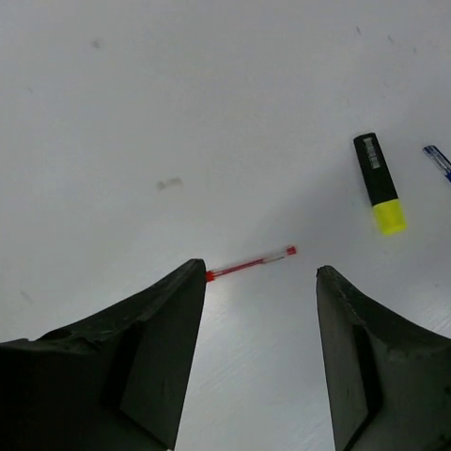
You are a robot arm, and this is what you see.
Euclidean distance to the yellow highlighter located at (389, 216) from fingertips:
24.7 centimeters
